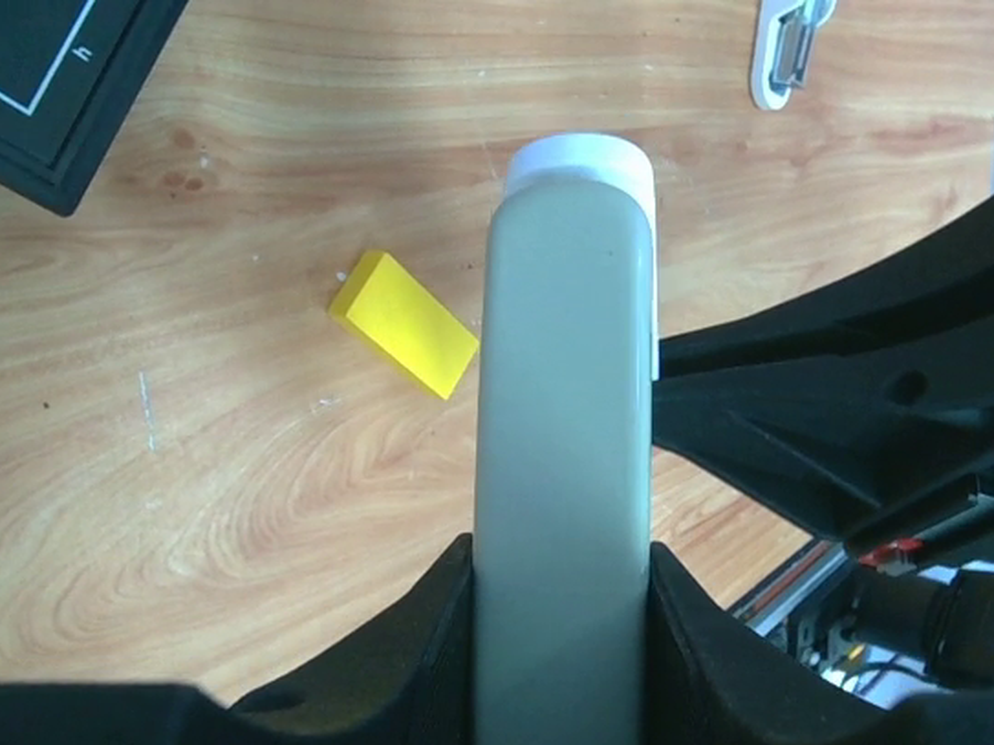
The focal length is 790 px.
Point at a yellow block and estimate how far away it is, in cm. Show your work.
Position in the image: (387, 306)
Opposite edges: (349, 276), (467, 367)
Size in pixels = sqrt((467 - 349)^2 + (367 - 276)^2) = 149 px
Real size: about 5.1 cm
Distance = focal length * real size / size in pixels = 790 * 5.1 / 149 = 27.0 cm
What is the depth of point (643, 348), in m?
0.127
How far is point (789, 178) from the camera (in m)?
0.436
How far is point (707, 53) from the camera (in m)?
0.361
